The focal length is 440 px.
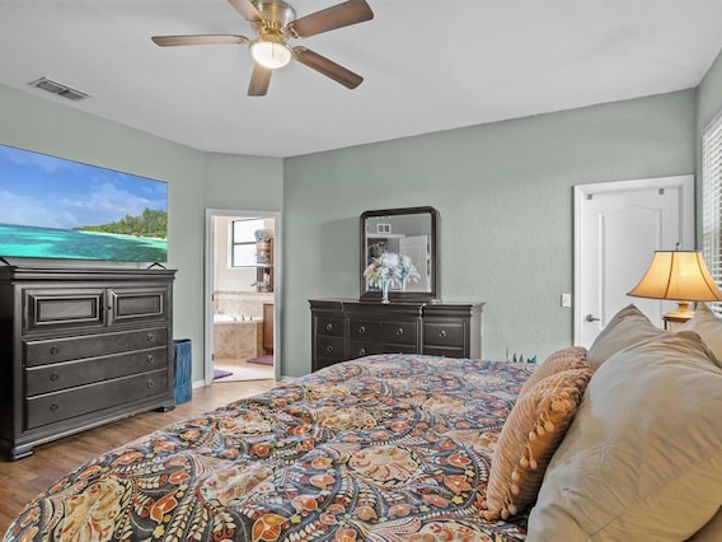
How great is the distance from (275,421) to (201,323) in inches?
152

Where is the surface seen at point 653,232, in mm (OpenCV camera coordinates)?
(2365, -314, 3609)

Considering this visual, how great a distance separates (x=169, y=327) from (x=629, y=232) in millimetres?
4190

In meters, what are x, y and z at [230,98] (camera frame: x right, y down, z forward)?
(-1.09, -1.44, 3.67)

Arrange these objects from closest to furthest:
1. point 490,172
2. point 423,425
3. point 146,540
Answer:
point 146,540 < point 423,425 < point 490,172

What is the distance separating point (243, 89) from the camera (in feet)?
11.5

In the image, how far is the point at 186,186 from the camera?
196 inches

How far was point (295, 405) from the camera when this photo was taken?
179 centimetres

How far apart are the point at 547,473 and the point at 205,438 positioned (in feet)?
3.37

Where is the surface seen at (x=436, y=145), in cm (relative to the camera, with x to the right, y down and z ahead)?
(77, -128, 454)

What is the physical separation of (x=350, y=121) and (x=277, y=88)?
3.08 ft

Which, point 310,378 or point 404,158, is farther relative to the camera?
point 404,158

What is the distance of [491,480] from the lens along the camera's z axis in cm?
107

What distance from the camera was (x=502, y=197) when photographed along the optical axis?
4.21 meters

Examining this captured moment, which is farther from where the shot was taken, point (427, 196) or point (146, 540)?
point (427, 196)

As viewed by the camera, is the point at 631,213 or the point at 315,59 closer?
the point at 315,59

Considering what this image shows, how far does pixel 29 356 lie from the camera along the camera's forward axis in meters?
3.10

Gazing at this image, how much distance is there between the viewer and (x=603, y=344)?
1.56 metres

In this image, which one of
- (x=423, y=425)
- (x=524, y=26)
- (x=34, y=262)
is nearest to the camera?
(x=423, y=425)

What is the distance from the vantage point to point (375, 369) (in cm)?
245

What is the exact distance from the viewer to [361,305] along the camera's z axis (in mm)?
4348

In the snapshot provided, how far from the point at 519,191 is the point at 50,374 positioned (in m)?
4.16

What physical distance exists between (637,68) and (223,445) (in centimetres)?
355
